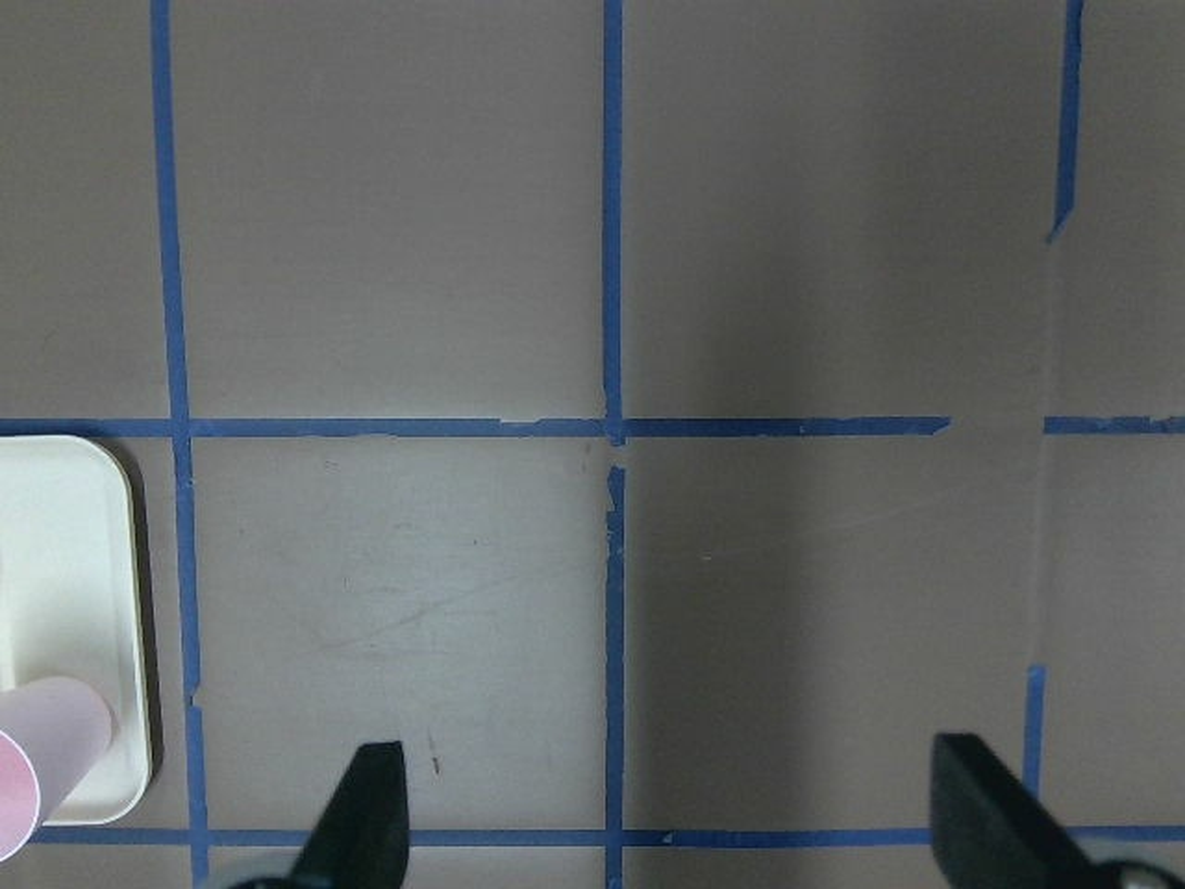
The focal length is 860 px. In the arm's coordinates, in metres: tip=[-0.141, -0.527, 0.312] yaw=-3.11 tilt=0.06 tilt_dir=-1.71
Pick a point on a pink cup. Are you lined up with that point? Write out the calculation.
Pink cup: pixel (56, 721)
Spot straight below the gripper: (619, 519)
Offset right in the picture ≈ -0.293 m
Offset up in the picture ≈ -0.093 m
Picture right, in the arm's axes = (cos(yaw), sin(yaw)) = (cos(-3.11), sin(-3.11)) = (-1.000, -0.032)
Picture up, in the arm's axes = (-sin(yaw), cos(yaw)) = (0.032, -1.000)
Move = offset right * picture right + offset up * picture up = -0.293 * (-1.000, -0.032) + (-0.093) * (0.032, -1.000) = (0.290, 0.102) m
New position = tip + move = (-0.141, -0.527) + (0.290, 0.102) = (0.149, -0.425) m
Distance to move = sqrt(0.290^2 + 0.102^2) = 0.307 m
Lined up (within 0.02 m)? 0.307 >= 0.02, so no
